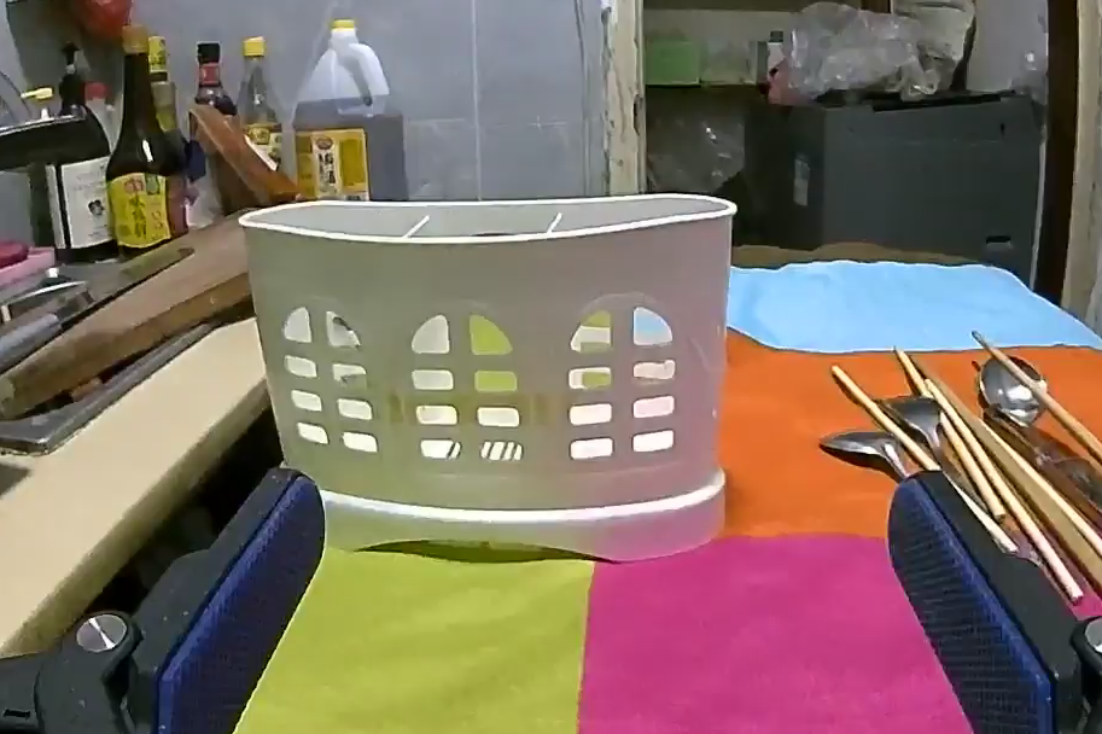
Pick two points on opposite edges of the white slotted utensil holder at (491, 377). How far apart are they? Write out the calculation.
Actual size ≈ 14.0 cm
Edges: (485, 200), (490, 547)
Size in the image = √((490 − 485)² + (547 − 200)²) = 347 px
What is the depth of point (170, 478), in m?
0.303
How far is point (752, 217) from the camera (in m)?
1.697
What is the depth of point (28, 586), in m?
0.204
